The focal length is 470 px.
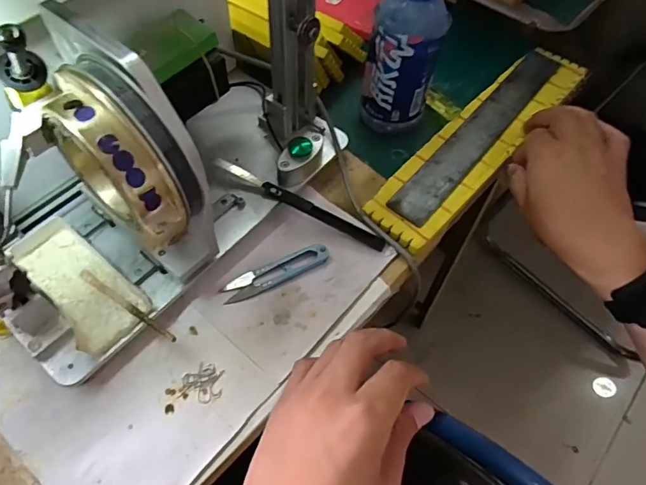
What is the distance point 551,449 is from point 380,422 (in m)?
0.897

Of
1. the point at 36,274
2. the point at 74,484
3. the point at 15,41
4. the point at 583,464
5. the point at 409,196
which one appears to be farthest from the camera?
the point at 583,464

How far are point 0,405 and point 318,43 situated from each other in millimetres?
449

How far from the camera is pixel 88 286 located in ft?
1.258

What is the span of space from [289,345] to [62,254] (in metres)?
0.213

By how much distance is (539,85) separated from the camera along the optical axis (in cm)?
55.5

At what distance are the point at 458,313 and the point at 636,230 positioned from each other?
0.808 meters

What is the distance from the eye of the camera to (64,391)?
0.359 metres

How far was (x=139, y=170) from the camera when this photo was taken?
26.5 cm

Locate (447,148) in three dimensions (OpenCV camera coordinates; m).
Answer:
(0.129, -0.098, 0.497)

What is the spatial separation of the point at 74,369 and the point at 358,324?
0.230m

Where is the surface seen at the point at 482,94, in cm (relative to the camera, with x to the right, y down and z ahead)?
(18.3, -17.1, 54.9)

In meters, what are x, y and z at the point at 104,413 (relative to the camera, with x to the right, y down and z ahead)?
(-0.170, 0.132, 0.353)

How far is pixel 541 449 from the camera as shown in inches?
39.22

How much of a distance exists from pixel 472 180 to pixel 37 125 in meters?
0.383

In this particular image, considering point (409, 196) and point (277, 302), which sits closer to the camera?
point (277, 302)

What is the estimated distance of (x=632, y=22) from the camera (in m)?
0.717

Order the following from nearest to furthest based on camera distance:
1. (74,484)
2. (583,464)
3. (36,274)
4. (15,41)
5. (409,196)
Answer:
(15,41) < (74,484) < (36,274) < (409,196) < (583,464)

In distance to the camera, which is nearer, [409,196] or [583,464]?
[409,196]

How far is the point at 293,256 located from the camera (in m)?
0.427

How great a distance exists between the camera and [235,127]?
488 millimetres

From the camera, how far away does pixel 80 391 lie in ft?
1.179

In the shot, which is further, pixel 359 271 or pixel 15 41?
pixel 359 271
